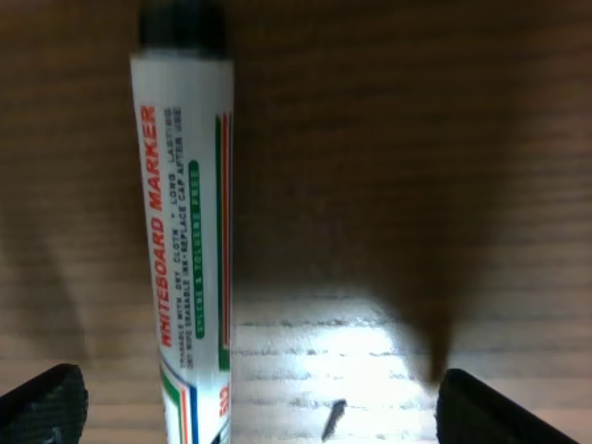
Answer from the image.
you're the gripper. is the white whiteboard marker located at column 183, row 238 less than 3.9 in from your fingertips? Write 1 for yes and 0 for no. 1
